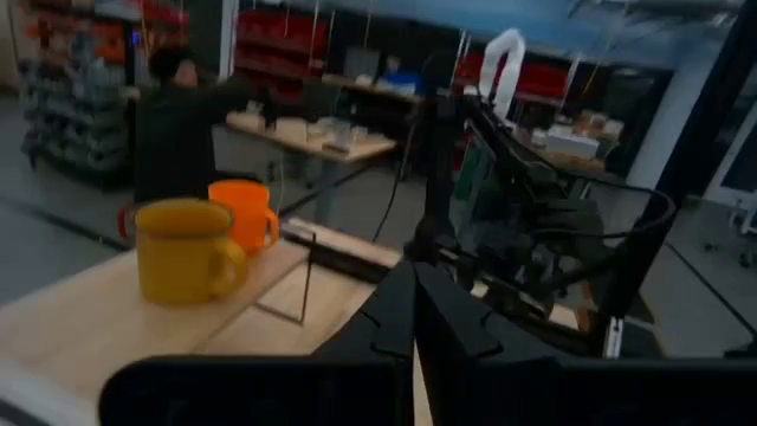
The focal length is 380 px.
Q: To tow the orange cup further from the centre of the photo, which side of it should the rope be tied to, left or right?
Options: left | right
A: left
Q: Say the orange cup is blown rightward. Does it drift toward the edge or the middle of the image?
Options: the edge | the middle
A: the middle
